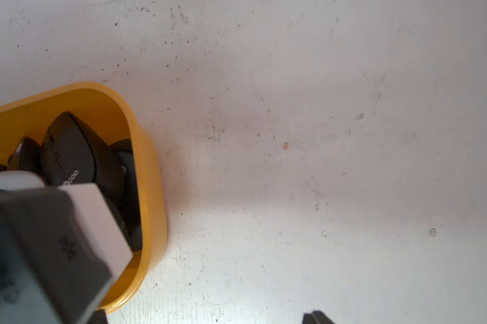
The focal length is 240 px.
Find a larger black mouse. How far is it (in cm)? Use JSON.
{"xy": [79, 159], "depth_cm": 18.6}
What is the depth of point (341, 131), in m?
0.206
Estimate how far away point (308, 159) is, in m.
0.210
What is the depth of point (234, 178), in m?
0.221
